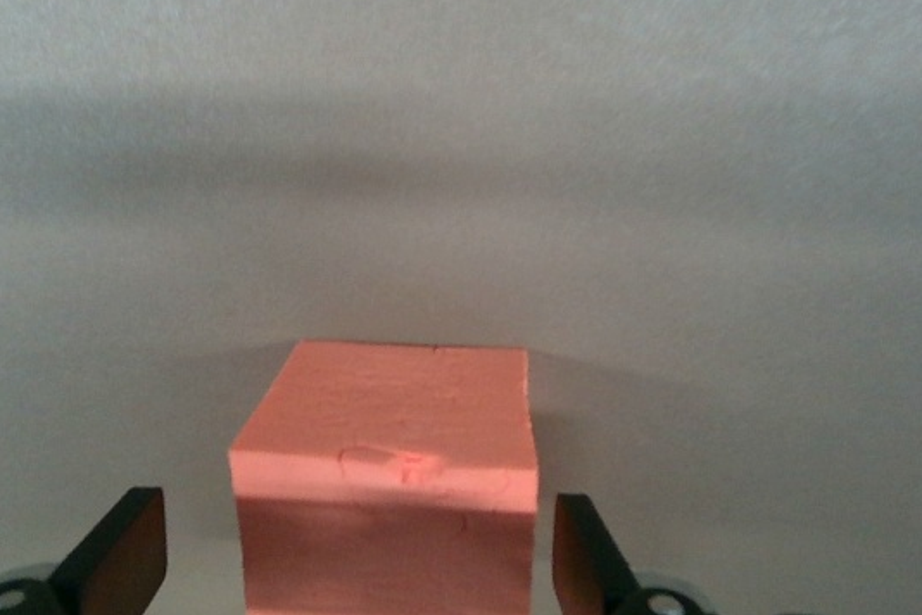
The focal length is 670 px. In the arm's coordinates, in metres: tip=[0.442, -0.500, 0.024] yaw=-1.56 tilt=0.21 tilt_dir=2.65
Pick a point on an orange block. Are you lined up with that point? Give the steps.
Orange block: at (384, 524)
Going straight down, the gripper lands at: (360, 531)
Error right in the picture ≈ 0.010 m
Error up in the picture ≈ 0.025 m
Picture right, in the arm's axes = (cos(yaw), sin(yaw)) = (cos(-1.56), sin(-1.56)) = (0.011, -1.000)
Picture up, in the arm's axes = (-sin(yaw), cos(yaw)) = (1.000, 0.011)
Move = error right · picture right + error up · picture up = 0.010 · (0.011, -1.000) + 0.025 · (1.000, 0.011) = (0.025, -0.010) m
Target = tip + move = (0.442, -0.500) + (0.025, -0.010) = (0.467, -0.510) m
Length of the move = √(0.025² + (-0.010)²) = 0.027 m
Lined up (within 0.02 m)? 0.027 ≥ 0.02, so no
